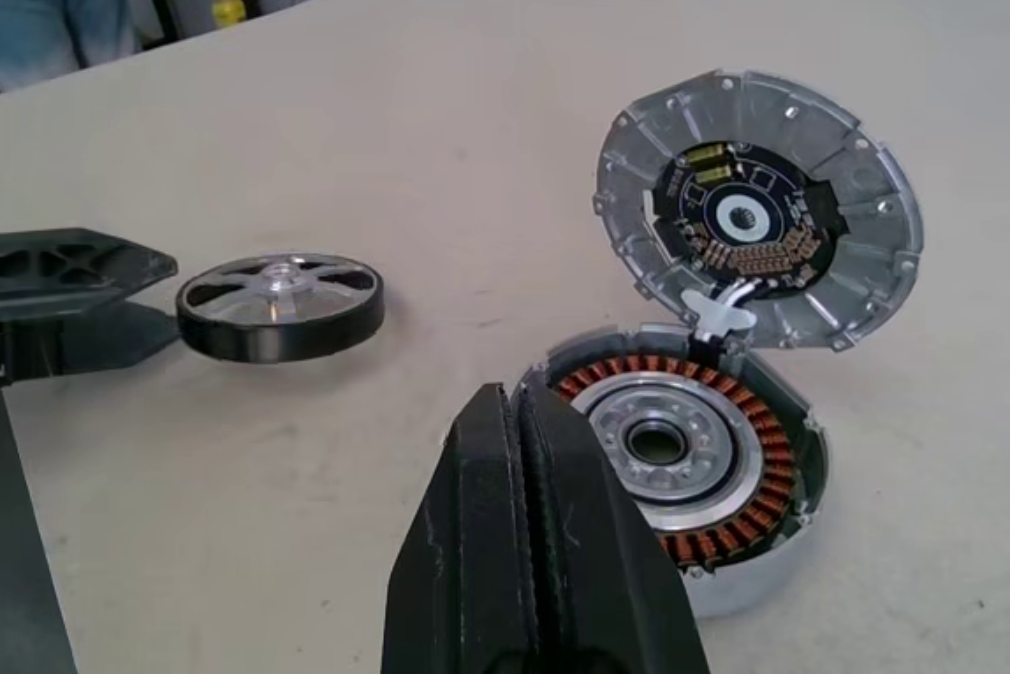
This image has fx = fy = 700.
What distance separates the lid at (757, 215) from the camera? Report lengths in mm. Somewhere near 196 mm.
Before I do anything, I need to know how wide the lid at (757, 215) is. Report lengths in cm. Something like 8.8 cm.
